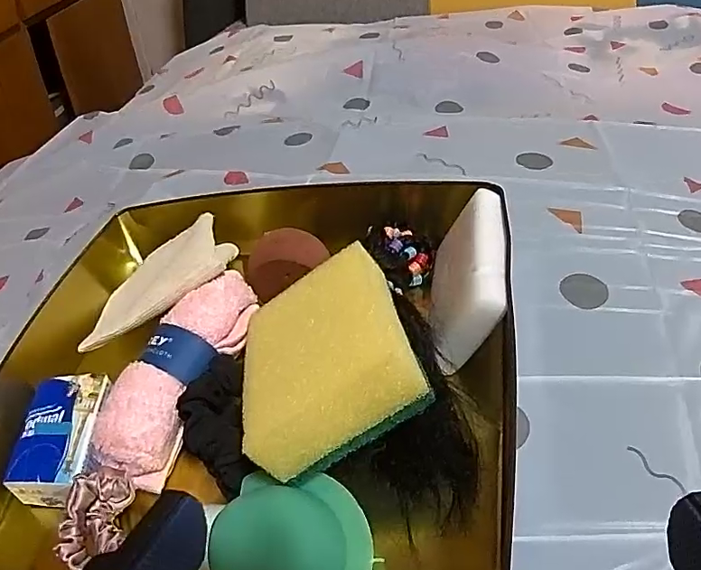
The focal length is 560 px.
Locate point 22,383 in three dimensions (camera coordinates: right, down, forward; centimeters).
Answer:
(-20.1, 5.4, 29.1)

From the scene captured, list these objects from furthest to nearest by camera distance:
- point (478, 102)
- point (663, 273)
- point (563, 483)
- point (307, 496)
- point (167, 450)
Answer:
point (478, 102) → point (663, 273) → point (167, 450) → point (563, 483) → point (307, 496)

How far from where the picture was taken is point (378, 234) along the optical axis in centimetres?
33.3

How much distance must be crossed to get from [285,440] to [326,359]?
1.35 inches

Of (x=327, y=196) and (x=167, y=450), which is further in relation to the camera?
(x=327, y=196)

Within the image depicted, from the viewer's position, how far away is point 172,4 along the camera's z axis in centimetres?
134.5

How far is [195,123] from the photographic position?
24.15 inches

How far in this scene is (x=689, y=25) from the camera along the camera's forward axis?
662mm

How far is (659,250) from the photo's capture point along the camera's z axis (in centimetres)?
34.0

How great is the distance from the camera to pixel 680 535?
0.288 feet

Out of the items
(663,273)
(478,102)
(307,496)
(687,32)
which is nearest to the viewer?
(307,496)

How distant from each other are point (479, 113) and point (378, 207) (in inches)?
11.44

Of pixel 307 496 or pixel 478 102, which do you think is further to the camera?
pixel 478 102

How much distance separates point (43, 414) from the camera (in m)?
0.274

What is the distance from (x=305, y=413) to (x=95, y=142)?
0.578 metres

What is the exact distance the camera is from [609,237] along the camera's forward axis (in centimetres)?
35.5

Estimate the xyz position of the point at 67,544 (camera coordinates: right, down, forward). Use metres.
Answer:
(-0.135, 0.113, 0.212)

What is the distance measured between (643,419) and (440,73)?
502mm

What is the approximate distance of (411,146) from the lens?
1.614ft

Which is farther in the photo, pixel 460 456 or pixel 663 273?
pixel 663 273

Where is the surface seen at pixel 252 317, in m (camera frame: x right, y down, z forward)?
(-0.049, 0.016, 0.276)

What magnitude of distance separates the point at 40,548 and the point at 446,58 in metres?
0.644

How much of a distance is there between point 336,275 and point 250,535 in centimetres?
12.0
